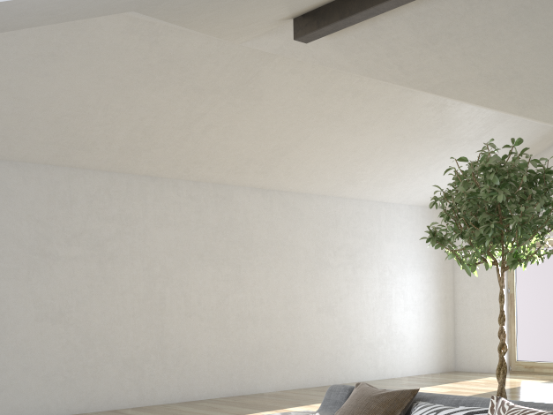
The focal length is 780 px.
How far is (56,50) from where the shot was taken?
7443mm

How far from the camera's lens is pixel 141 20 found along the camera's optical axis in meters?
7.33

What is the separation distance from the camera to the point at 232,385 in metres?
10.2

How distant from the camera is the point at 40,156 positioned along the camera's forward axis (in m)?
8.91

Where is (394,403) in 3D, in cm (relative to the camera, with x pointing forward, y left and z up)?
(386, -59, -99)

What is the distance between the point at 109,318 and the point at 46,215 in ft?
4.40

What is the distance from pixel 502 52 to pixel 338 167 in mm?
4310

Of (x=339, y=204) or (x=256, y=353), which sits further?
(x=339, y=204)

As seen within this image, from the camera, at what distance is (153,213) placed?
980cm

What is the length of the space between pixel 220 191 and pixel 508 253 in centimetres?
674

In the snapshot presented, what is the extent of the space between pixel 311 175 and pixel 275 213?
0.72 m

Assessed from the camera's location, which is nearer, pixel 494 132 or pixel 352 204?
pixel 494 132

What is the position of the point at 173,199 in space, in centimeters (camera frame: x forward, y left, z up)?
(1000, 126, 9)

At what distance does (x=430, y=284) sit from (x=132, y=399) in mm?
5573

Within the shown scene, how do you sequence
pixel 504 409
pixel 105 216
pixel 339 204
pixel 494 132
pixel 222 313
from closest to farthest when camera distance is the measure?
pixel 504 409, pixel 105 216, pixel 222 313, pixel 494 132, pixel 339 204

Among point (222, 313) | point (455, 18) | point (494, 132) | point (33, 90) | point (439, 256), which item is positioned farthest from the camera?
point (439, 256)

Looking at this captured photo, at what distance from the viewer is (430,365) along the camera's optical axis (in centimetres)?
1258

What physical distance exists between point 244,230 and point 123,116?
2.62 m

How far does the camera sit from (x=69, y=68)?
7.70 meters

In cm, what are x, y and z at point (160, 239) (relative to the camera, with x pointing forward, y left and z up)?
(982, 140, -41)

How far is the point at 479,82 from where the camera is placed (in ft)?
23.7

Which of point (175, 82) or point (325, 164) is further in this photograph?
point (325, 164)

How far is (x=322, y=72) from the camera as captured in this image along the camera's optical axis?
8.68m
